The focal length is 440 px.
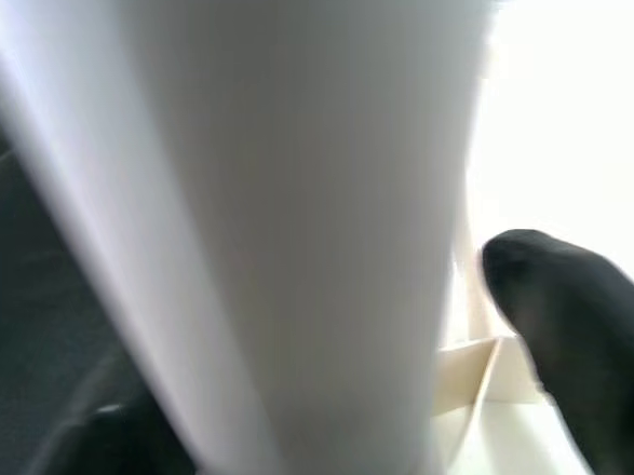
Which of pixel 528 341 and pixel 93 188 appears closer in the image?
pixel 93 188

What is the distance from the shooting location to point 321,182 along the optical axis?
4.4 cm

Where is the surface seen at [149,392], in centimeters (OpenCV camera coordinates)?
(-2.0, 1.9, 5.3)

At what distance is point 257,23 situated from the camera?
37mm

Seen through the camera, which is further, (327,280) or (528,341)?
(528,341)

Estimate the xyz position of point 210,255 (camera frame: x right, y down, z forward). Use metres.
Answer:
(-0.011, 0.002, 0.046)

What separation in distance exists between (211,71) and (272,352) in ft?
0.10

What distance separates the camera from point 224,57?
38 mm

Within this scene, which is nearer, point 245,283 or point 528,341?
point 245,283

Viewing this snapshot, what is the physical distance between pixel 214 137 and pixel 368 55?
18 millimetres

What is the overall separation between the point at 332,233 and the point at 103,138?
27 millimetres

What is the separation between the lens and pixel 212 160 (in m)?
0.04

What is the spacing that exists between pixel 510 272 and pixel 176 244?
2.39 inches

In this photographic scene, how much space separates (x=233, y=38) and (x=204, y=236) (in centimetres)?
1.9

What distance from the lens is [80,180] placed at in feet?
0.18

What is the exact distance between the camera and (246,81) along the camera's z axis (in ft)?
0.13

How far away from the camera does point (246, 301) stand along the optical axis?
0.05 metres

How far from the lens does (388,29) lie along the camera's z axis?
0.05m

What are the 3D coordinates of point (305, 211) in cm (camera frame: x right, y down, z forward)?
(-0.1, -0.3, 4.4)

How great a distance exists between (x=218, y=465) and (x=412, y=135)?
5.6 centimetres

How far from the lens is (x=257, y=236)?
0.146 ft
